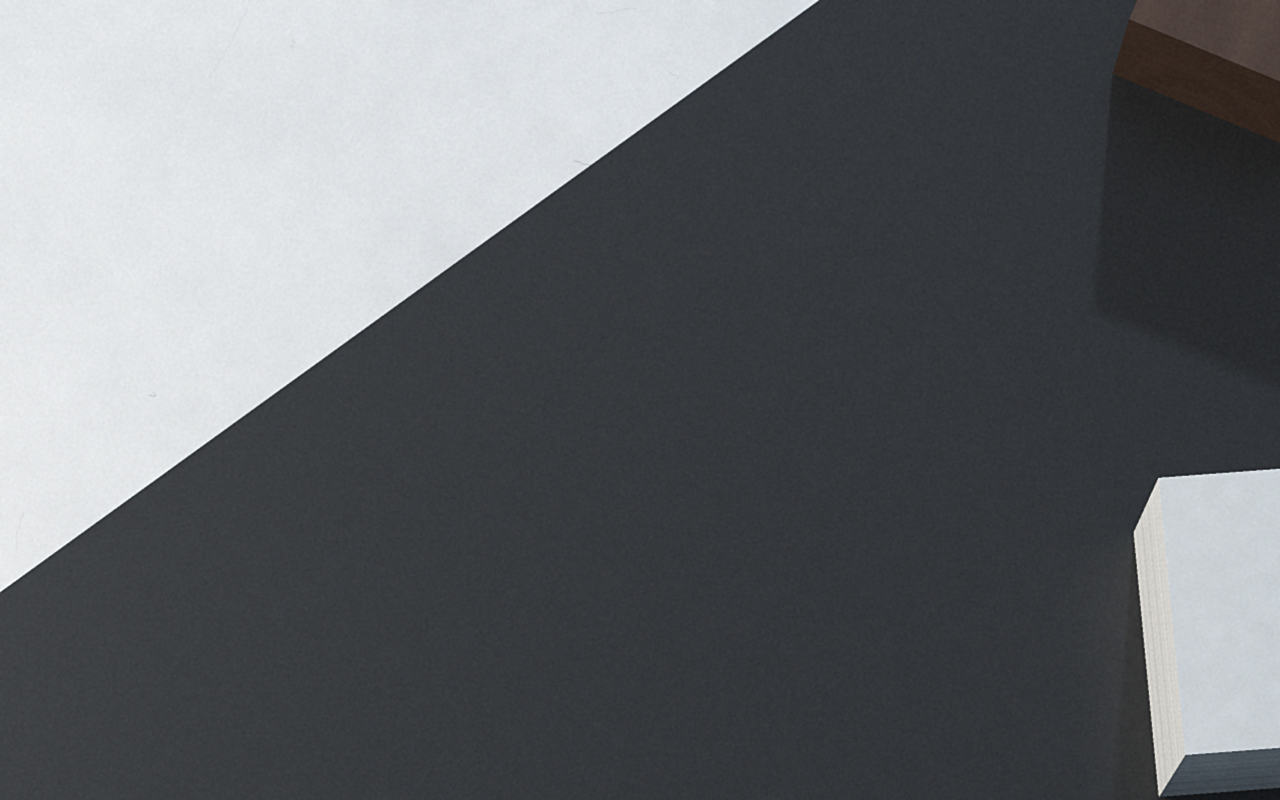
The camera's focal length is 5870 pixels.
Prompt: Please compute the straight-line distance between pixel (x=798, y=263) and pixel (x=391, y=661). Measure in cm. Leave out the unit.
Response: 10.5

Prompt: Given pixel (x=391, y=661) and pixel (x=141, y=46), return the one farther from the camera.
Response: pixel (x=141, y=46)

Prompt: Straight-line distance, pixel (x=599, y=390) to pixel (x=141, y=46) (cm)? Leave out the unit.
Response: 32.8

